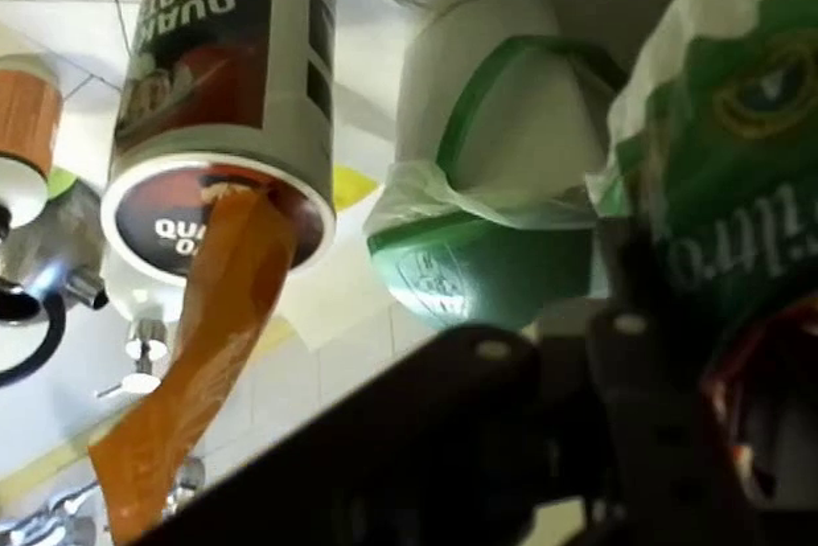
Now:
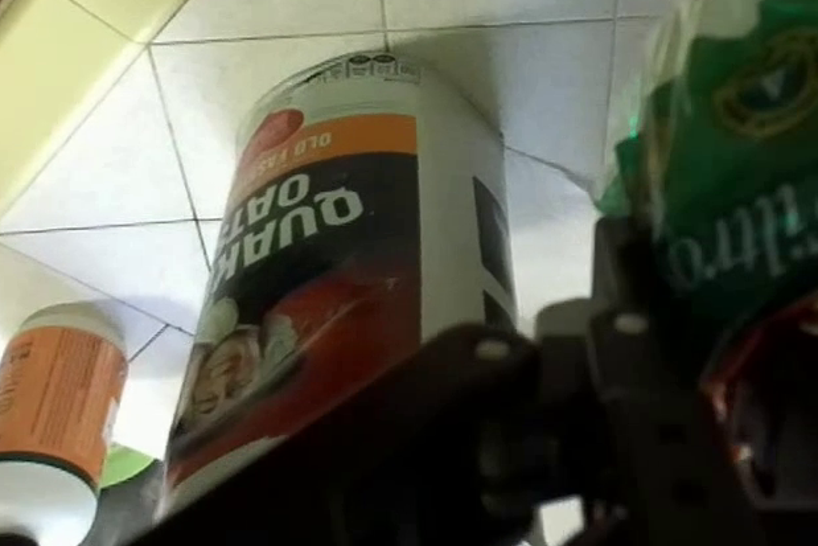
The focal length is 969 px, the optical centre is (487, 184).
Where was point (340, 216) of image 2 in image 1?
[220, 7]
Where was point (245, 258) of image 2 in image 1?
[158, 29]
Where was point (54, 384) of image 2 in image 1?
[14, 108]
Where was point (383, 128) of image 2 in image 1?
out of view
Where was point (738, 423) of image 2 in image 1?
on the gripper
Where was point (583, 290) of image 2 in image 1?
[396, 72]
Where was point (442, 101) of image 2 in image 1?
out of view
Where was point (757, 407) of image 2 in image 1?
on the gripper
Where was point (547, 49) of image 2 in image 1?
out of view
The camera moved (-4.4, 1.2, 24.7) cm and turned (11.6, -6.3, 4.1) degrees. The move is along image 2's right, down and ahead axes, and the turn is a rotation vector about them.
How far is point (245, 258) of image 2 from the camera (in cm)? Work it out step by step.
Match in image 1: (158, 29)
Lens distortion: small
Corrected for the turn = (158, 29) rotated by (-11.6, 6.3, -4.1) degrees = (273, 247)
Shift in x = 273 - 245 = 28 px
Pixels from centre = 273 - 487 = -214 px
Depth = (focal length · move right - pixels from centre · move ahead) / shift = (969 · (-4.4) - (-214) · 24.7) / 28 = (-4263.6 - (-5285.8)) / 28 = 1022.2 / 28 = 36.5 cm
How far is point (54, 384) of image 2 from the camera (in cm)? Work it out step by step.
Match in image 1: (14, 108)
Lens distortion: small
Corrected for the turn = (14, 108) rotated by (-11.6, 6.3, -4.1) degrees = (140, 333)
Shift in x = 140 - 54 = 86 px
Pixels from centre = 140 - 487 = -347 px
Depth = (focal length · move right - pixels from centre · move ahead) / shift = (969 · (-4.4) - (-347) · 24.7) / 86 = (-4263.6 - (-8570.9)) / 86 = 4307.3 / 86 = 50.1 cm
